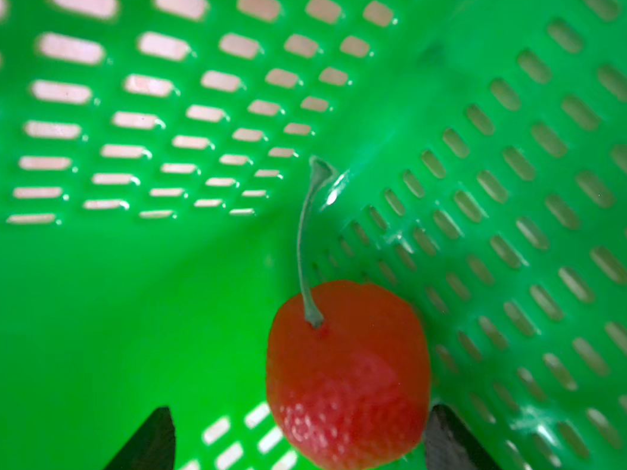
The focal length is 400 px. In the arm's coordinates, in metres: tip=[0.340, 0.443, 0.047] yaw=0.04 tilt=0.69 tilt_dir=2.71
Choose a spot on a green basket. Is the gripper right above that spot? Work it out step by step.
Green basket: at (561, 47)
Spot straight below the gripper: (294, 437)
Error right in the image ~ 0.043 m
Error up in the image ~ 0.081 m
Image right, in the arm's axes = (cos(yaw), sin(yaw)) = (cos(0.04), sin(0.04)) = (0.999, 0.040)
Image up, in the arm's axes = (-sin(yaw), cos(yaw)) = (-0.040, 0.999)
Move = error right * image right + error up * image up = 0.043 * (0.999, 0.040) + 0.081 * (-0.040, 0.999) = (0.040, 0.083) m
Target = tip + move = (0.340, 0.443) + (0.040, 0.083) = (0.380, 0.526) m
Length of the move = sqrt(0.040**2 + 0.083**2) = 0.092 m
Lined up (within 0.02 m)? 0.092 >= 0.02, so no
